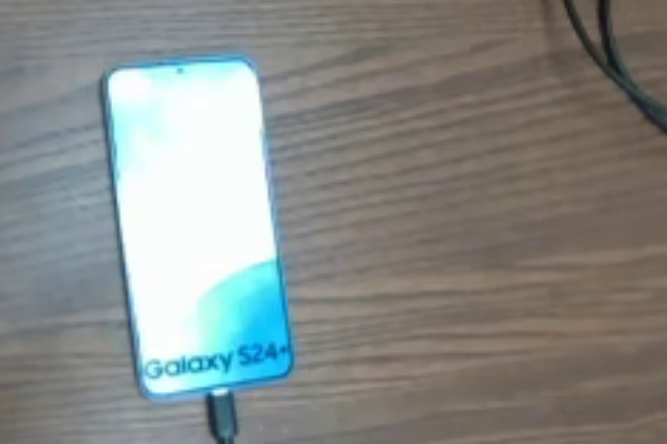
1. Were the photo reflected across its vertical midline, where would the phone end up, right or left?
right
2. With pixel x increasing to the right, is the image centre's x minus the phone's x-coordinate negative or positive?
positive
